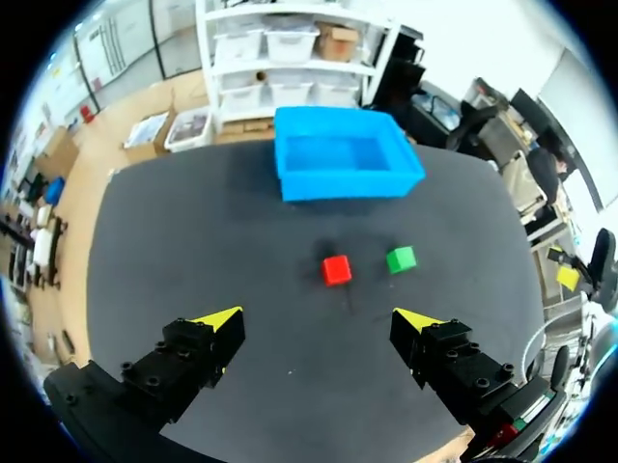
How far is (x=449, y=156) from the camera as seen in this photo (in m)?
0.45

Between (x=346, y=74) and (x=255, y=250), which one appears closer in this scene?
(x=255, y=250)

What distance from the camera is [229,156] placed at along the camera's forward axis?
0.33 meters

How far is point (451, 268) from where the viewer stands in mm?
312

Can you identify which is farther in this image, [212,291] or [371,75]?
[371,75]

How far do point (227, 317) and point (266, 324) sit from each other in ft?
0.54

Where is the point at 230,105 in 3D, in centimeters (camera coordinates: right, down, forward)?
(-60.5, -90.5, 110.4)

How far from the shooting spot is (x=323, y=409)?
0.20 metres

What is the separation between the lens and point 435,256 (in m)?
0.32

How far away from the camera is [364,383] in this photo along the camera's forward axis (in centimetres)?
22.3

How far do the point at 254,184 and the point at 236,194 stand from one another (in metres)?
0.03

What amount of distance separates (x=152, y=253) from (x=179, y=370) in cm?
28.5

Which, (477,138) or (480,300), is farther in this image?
(477,138)

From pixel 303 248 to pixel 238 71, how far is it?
4.758ft

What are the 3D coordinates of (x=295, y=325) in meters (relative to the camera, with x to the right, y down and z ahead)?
(-0.028, 0.115, 0.243)

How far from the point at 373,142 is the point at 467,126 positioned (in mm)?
1013

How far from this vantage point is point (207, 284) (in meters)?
0.24

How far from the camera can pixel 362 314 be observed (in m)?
0.26

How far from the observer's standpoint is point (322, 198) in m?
0.32

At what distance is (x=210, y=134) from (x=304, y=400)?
1.55 metres

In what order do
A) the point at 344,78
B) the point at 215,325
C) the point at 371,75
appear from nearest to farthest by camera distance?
1. the point at 215,325
2. the point at 371,75
3. the point at 344,78

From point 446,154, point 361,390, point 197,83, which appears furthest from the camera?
point 197,83

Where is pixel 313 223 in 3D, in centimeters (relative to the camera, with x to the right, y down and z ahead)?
(-0.7, -1.9, 30.2)
